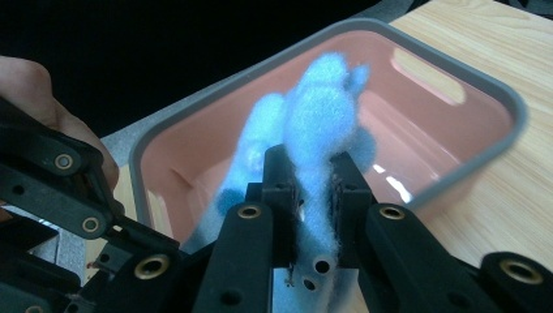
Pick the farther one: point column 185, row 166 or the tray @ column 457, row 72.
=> point column 185, row 166
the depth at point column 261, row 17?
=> approx. 475 mm
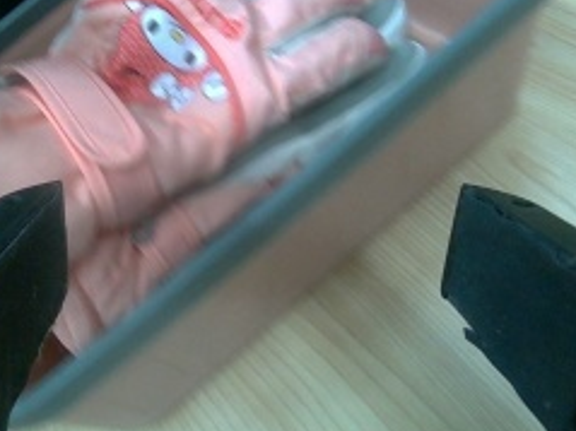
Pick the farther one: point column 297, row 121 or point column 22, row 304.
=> point column 297, row 121
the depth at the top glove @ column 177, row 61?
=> approx. 178 mm
